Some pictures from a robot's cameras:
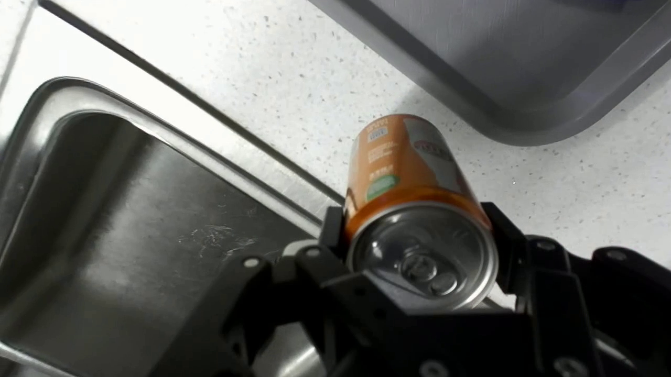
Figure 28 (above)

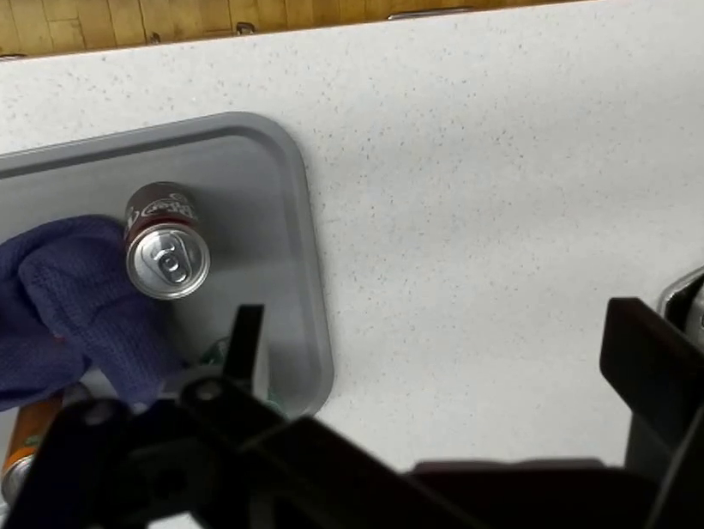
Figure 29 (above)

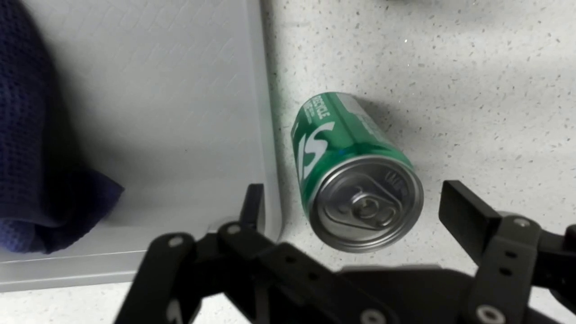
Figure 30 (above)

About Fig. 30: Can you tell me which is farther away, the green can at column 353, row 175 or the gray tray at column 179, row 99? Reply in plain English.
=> Of the green can at column 353, row 175 and the gray tray at column 179, row 99, the more distant from the viewpoint is the gray tray.
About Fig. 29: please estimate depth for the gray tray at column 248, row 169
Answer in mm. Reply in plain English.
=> Along the camera's viewing axis, the gray tray at column 248, row 169 is 508 millimetres out.
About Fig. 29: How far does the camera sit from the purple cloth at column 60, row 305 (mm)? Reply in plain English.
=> The purple cloth at column 60, row 305 sits 433 millimetres from the camera.
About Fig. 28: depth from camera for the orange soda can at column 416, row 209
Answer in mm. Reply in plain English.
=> From where the picture was taken, the orange soda can at column 416, row 209 is about 134 millimetres away.
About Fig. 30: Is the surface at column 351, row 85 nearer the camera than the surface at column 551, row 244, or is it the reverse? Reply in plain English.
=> In the comparison between the surface at column 351, row 85 and the surface at column 551, row 244, the closer to the camera is the surface at column 551, row 244.
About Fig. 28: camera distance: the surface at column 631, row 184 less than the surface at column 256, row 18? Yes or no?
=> no
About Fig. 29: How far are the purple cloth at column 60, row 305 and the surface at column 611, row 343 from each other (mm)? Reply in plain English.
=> The vector from the purple cloth at column 60, row 305 to the surface at column 611, row 343 has a length of 385 millimetres.
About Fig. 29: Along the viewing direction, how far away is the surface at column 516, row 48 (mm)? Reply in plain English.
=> Along the camera's viewing axis, the surface at column 516, row 48 is 548 millimetres out.
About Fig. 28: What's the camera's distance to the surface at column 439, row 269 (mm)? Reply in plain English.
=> From the lens, the surface at column 439, row 269 is about 139 millimetres away.
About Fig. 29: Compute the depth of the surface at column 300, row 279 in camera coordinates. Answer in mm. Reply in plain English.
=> The photo places the surface at column 300, row 279 at a depth of 558 millimetres.
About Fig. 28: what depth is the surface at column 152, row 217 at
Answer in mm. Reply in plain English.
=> The z-distance from the camera to the surface at column 152, row 217 is 490 millimetres.
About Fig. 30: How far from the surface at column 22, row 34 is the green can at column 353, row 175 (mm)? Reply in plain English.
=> From the green can at column 353, row 175 to the surface at column 22, row 34 it is 207 millimetres.
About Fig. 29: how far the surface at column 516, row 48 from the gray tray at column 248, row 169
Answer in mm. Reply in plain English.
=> From the surface at column 516, row 48 to the gray tray at column 248, row 169 it is 255 millimetres.
